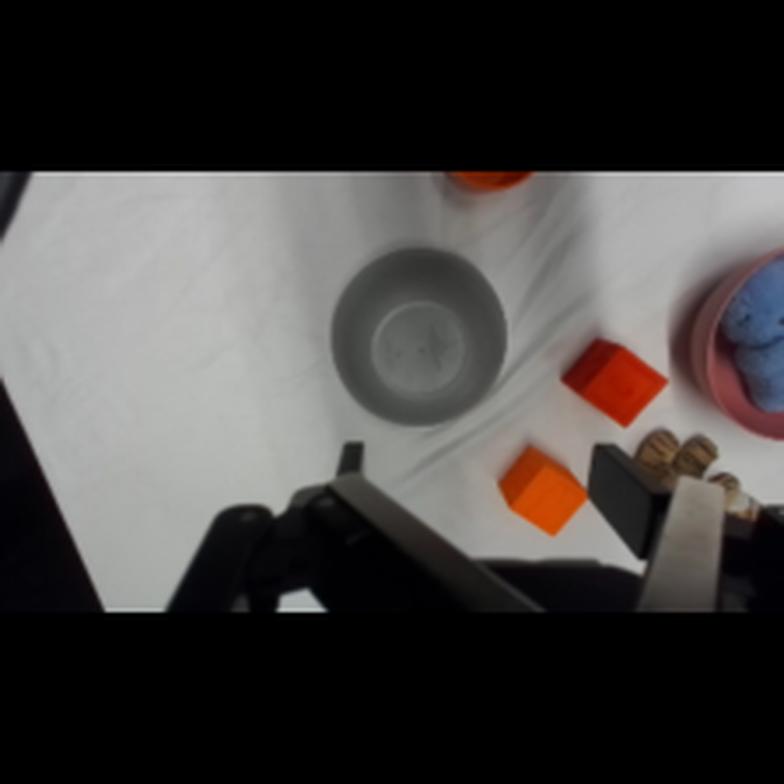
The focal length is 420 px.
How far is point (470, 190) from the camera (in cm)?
38.3
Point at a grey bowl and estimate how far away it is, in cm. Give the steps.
Position in the image: (418, 337)
Edges: (357, 399), (481, 276)
Size in the image = √((481 - 357)² + (399 - 276)²) = 175 px
Real size ≈ 16.4 cm
Distance from the camera = focal length × real size / size in the image = 420 × 16.4 / 175 = 39.4 cm
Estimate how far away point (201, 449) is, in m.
0.46
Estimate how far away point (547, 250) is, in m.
0.41
